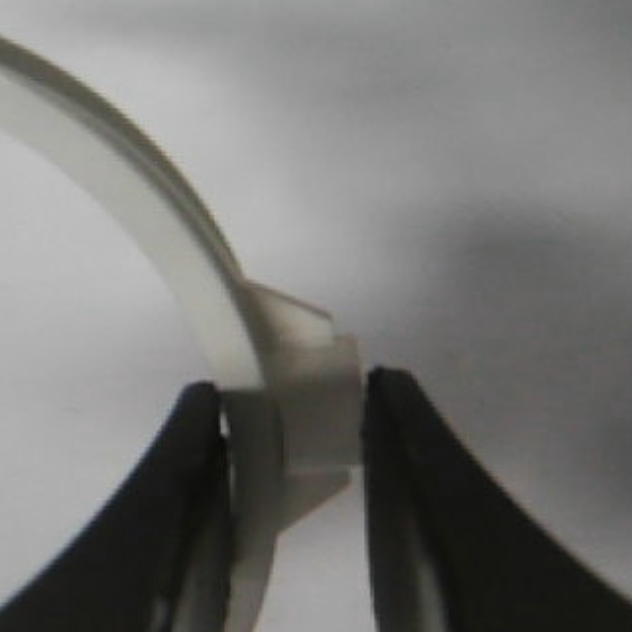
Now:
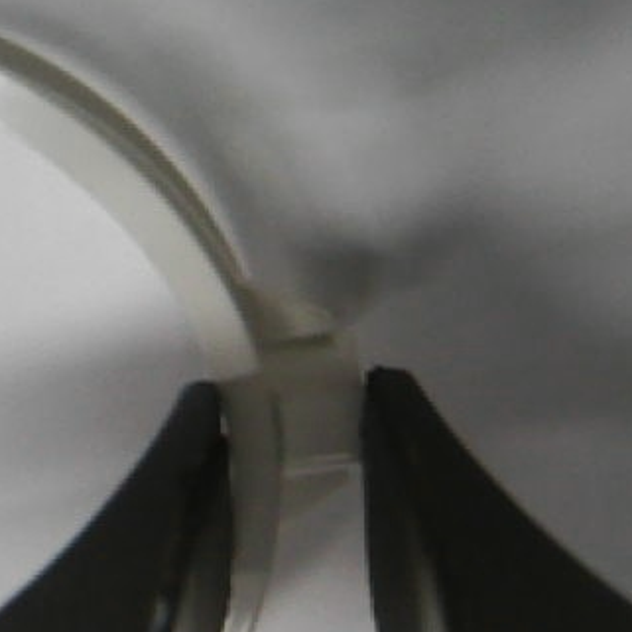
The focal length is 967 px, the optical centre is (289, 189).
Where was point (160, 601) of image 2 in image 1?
on the gripper
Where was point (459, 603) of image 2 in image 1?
on the gripper
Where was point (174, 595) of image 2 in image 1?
on the gripper
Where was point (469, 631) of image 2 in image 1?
on the gripper
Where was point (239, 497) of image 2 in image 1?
on the gripper
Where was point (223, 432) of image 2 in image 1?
on the gripper
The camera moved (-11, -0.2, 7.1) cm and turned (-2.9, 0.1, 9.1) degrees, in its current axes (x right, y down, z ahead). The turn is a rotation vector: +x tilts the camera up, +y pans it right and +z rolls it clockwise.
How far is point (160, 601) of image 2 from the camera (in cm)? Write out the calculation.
Match in image 1: it moves with the camera, so can't triangulate
Depth by eye ≈ 7.0 cm
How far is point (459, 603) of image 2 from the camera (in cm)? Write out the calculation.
Match in image 1: it moves with the camera, so can't triangulate
Depth by eye ≈ 6.9 cm
